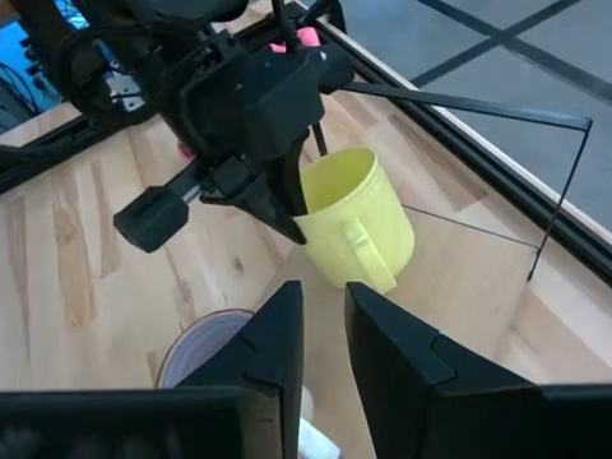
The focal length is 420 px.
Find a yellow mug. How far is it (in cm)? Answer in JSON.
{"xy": [356, 228], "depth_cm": 28.5}
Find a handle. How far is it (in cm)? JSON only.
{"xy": [367, 259], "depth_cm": 29.6}
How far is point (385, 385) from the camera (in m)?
0.078
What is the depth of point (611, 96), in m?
1.538
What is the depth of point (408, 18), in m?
2.193
